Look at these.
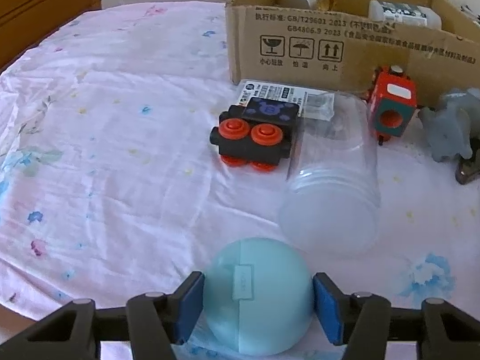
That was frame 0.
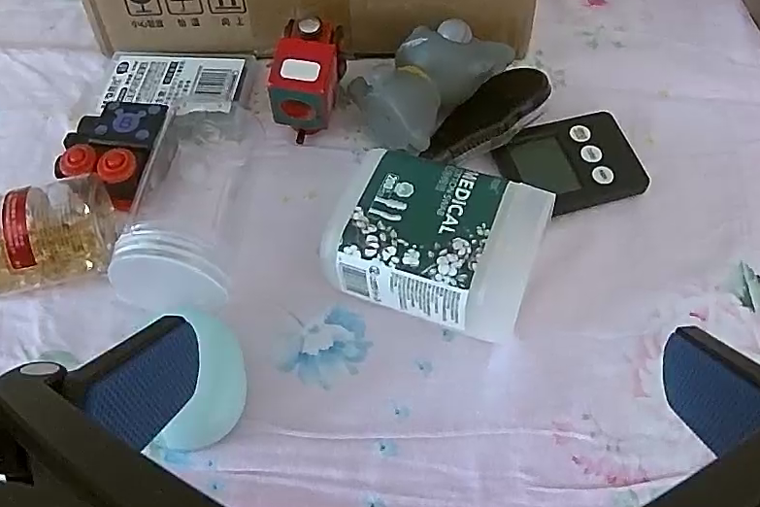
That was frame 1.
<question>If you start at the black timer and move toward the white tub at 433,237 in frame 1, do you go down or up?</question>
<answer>down</answer>
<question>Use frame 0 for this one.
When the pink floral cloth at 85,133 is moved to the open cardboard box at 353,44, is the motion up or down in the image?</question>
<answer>up</answer>
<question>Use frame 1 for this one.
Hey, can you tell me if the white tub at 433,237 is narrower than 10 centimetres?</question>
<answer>yes</answer>
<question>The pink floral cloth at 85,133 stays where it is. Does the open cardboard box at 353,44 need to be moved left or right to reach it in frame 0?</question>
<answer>left</answer>
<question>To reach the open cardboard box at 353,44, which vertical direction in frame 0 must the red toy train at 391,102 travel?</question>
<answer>up</answer>
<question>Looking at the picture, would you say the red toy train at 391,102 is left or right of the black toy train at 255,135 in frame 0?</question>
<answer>right</answer>
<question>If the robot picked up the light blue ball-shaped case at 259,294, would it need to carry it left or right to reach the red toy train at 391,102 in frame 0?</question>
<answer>right</answer>
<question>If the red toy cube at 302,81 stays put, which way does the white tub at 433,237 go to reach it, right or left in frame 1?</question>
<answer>left</answer>
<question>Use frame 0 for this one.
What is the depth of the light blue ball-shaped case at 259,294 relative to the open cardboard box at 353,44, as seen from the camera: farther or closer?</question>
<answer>closer</answer>
